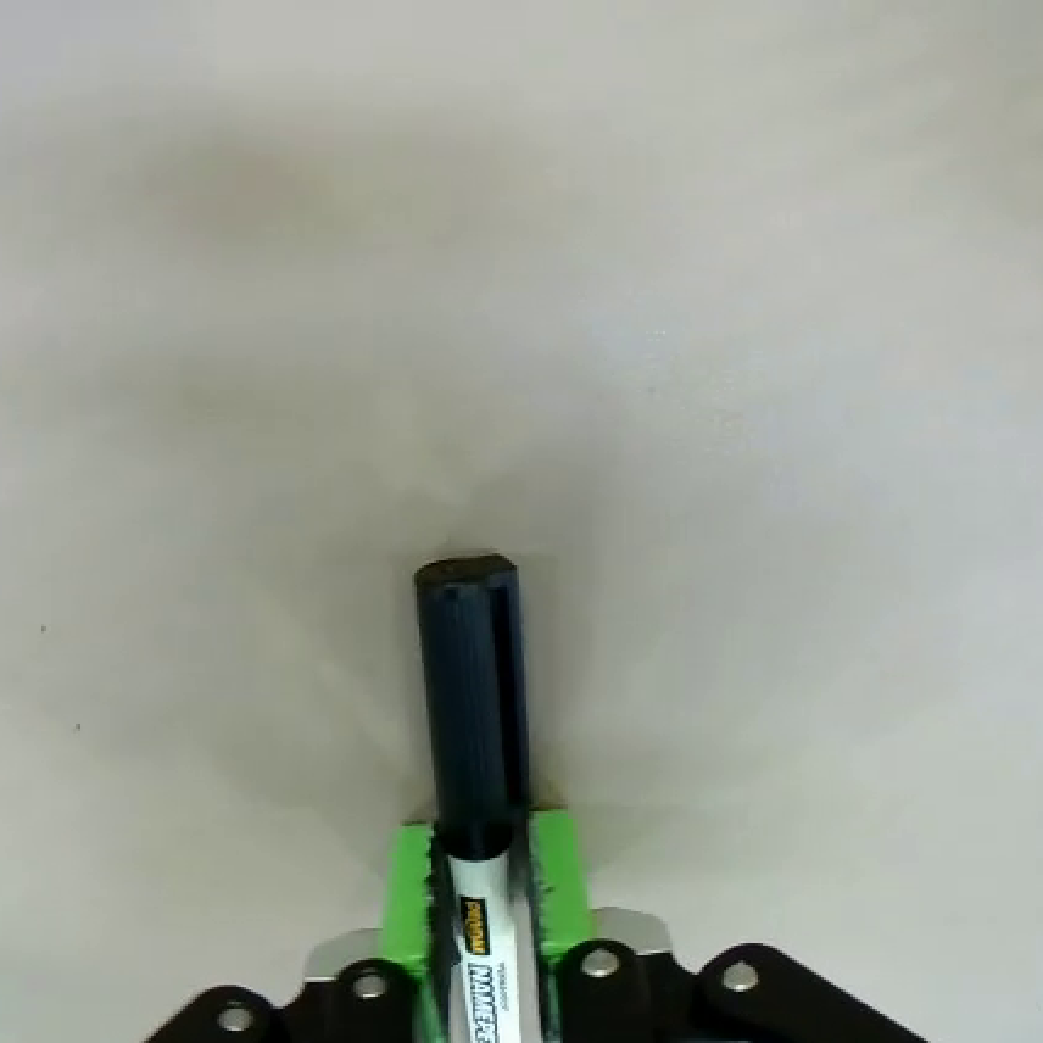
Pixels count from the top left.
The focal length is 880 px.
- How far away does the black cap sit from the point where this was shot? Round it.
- Close to 13 cm.
